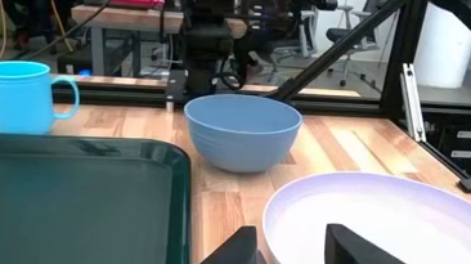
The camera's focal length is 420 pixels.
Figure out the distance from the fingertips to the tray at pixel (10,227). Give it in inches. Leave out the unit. 14.4
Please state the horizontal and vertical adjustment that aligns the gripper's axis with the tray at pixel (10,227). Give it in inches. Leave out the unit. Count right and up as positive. (-9.5, -4.9)
